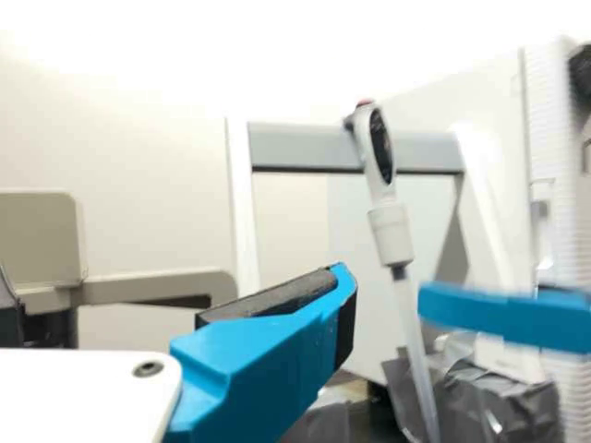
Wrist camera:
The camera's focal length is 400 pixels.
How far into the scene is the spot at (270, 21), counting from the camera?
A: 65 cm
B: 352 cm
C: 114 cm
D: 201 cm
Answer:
C
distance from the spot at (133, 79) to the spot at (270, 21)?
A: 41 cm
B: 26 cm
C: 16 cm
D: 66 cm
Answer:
A
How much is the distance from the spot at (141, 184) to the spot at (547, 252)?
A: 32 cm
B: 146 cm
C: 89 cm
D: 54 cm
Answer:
C
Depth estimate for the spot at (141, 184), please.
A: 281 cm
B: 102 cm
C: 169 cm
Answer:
B
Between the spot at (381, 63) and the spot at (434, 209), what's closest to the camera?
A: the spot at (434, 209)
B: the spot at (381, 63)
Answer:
A
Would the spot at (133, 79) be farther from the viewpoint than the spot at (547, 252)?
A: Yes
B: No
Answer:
A
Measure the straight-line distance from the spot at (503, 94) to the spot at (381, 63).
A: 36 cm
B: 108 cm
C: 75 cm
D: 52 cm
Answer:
C
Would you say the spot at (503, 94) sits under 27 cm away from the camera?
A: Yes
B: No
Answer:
B
